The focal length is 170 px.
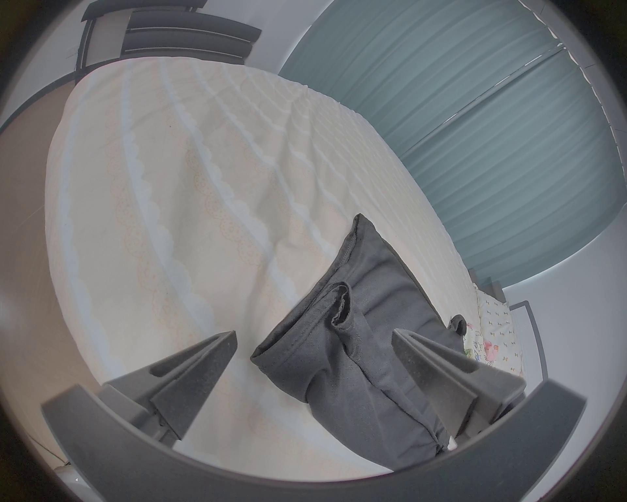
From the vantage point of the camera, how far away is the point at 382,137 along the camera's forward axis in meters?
1.29

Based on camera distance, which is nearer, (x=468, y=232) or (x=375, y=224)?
(x=375, y=224)

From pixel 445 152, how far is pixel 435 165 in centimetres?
14.7

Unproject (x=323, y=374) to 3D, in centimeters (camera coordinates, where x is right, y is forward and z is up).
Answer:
(0.9, 12.6, -10.5)

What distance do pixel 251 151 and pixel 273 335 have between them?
21.7 cm

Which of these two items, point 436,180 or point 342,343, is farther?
point 436,180

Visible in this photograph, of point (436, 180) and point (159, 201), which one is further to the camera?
point (436, 180)

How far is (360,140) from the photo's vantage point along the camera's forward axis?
58.1 centimetres

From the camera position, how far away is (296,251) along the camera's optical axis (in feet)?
0.58

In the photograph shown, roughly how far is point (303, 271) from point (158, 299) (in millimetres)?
127

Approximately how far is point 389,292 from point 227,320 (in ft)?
0.73

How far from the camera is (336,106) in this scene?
0.67 metres

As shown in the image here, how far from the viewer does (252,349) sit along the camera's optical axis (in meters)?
0.11

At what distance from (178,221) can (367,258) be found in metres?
0.22

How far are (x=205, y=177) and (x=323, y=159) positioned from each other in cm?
22.8

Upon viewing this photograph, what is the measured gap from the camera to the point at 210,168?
0.498 feet

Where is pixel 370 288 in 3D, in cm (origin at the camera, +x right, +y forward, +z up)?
(7.7, 21.8, -5.1)

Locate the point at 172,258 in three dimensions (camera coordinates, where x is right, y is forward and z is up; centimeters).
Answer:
(-10.3, 10.3, -0.6)

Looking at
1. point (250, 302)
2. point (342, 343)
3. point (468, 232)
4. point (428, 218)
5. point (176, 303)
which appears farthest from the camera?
point (468, 232)

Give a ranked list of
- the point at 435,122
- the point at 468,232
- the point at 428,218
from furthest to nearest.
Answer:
the point at 468,232 > the point at 435,122 > the point at 428,218

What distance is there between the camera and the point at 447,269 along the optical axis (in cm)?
59.4

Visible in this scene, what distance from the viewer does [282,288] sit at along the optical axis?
150mm

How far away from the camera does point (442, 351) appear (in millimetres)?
55
